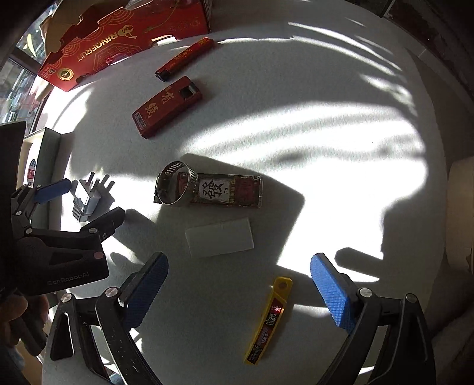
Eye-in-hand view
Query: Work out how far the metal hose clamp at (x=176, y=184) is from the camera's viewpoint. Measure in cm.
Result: about 14 centimetres
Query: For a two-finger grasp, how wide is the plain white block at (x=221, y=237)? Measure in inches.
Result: about 1 inch
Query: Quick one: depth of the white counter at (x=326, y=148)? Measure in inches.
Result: about 6 inches
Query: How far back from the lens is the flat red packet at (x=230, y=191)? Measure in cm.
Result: about 14 centimetres
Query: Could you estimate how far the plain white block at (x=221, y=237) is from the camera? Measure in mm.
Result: about 136 millimetres
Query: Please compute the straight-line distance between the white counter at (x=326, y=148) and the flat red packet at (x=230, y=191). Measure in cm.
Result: about 9 centimetres
